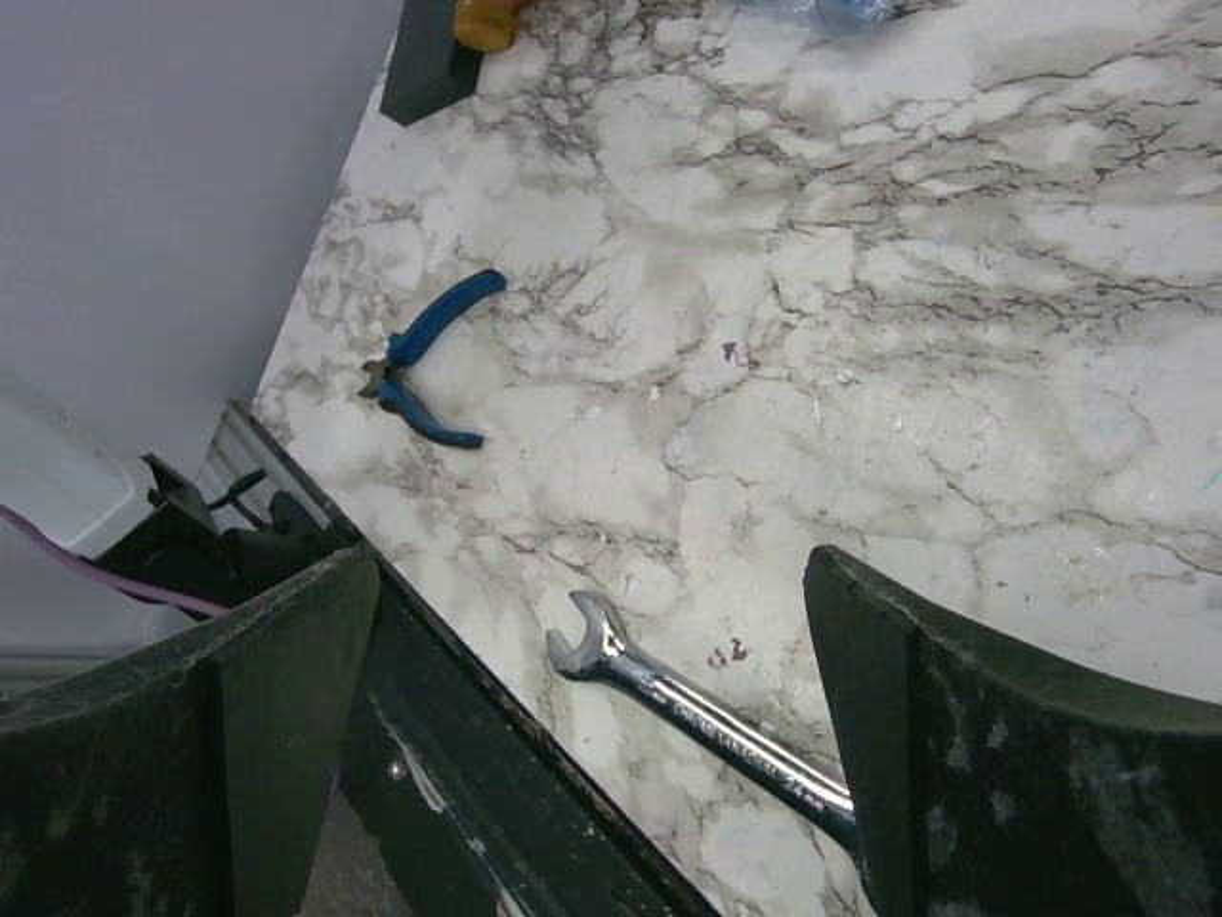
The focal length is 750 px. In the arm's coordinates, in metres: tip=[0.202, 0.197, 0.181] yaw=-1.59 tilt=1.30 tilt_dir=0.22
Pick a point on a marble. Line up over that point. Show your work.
Marble: at (875, 291)
Spot straight below the gripper: (909, 632)
Offset right in the image ≈ 0.008 m (as if seen from straight overhead; perspective puts the point's pixel left of the landing spot)
Offset up in the image ≈ 0.136 m
Image right, in the arm's axes = (cos(yaw), sin(yaw)) = (cos(-1.59), sin(-1.59)) = (-0.019, -1.000)
Image up, in the arm's axes = (-sin(yaw), cos(yaw)) = (1.000, -0.019)
Move = offset right × image right + offset up × image up = 0.008 × (-0.019, -1.000) + 0.136 × (1.000, -0.019) = (0.136, -0.011) m
New position = tip + move = (0.202, 0.197) + (0.136, -0.011) = (0.338, 0.186) m
Distance to move = √(0.136² + (-0.011)²) = 0.136 m
Lined up before moving (within 0.02 m)? 0.136 ≥ 0.02, so no
